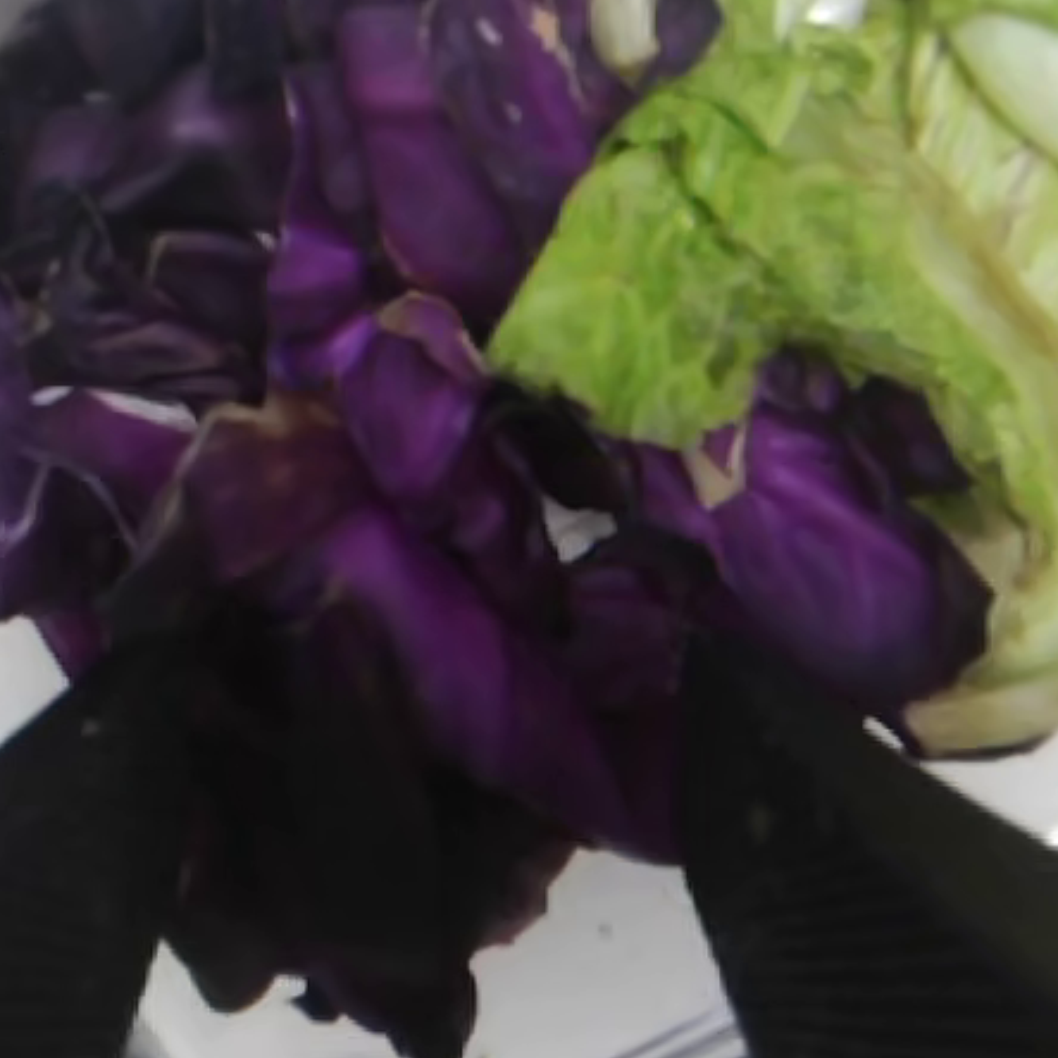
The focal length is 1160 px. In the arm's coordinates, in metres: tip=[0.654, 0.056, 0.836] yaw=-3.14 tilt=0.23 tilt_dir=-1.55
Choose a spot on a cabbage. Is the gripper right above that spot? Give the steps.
Cabbage: at (380, 527)
Where the gripper would land: (436, 704)
Offset right in the picture ≈ -0.006 m
Offset up in the picture ≈ 0.018 m
Picture right, in the arm's axes = (cos(yaw), sin(yaw)) = (cos(-3.14), sin(-3.14)) = (-1.000, -0.002)
Picture up, in the arm's axes = (-sin(yaw), cos(yaw)) = (0.002, -1.000)
Move = offset right × picture right + offset up × picture up = -0.006 × (-1.000, -0.002) + 0.018 × (0.002, -1.000) = (0.006, -0.018) m
New position = tip + move = (0.654, 0.056) + (0.006, -0.018) = (0.660, 0.038) m
Distance to move = √(0.006² + (-0.018)²) = 0.019 m
Lined up (within 0.02 m)? 0.019 < 0.02, so yes
